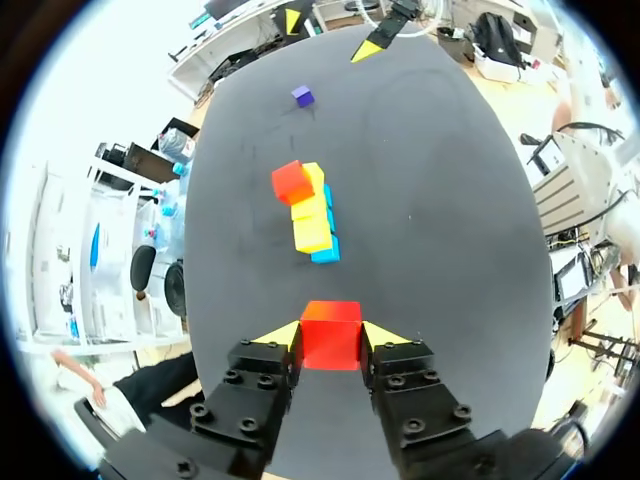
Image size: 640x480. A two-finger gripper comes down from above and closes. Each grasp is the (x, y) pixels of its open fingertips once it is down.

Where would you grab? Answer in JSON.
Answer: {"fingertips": [[293, 105], [316, 92]]}

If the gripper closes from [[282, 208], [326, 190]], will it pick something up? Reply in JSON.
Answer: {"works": true}

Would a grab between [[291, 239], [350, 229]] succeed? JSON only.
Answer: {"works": true}

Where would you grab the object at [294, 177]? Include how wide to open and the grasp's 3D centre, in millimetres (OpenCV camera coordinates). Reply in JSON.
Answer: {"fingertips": [[280, 210], [327, 197]], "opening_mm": 54, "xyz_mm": [-28, -42, 215]}

